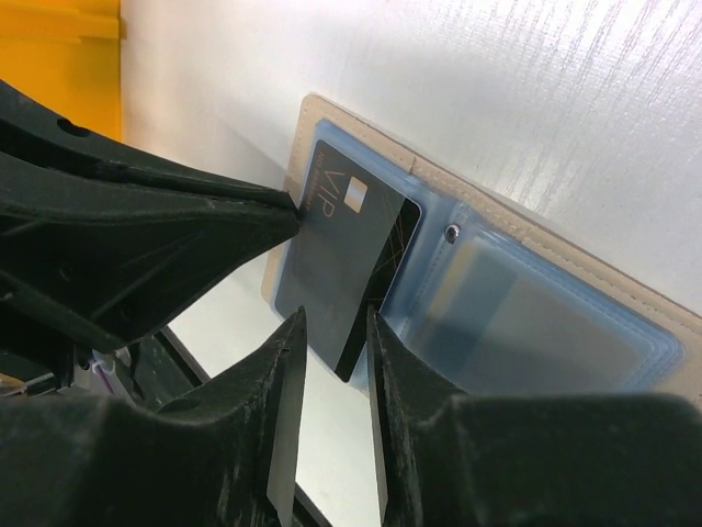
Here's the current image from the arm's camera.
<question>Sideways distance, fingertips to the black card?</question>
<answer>5 mm right</answer>
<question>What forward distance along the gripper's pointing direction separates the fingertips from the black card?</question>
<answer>29 mm</answer>
